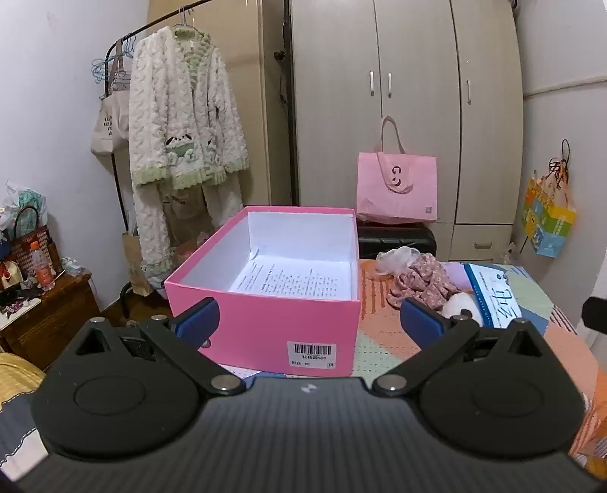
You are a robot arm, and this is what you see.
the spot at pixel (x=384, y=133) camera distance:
108 cm.
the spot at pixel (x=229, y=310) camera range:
27 cm.
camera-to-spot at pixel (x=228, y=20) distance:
106 cm.
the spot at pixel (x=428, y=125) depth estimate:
103 cm.
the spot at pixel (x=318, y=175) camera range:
118 cm.
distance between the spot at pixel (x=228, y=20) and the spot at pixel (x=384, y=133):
94 cm.
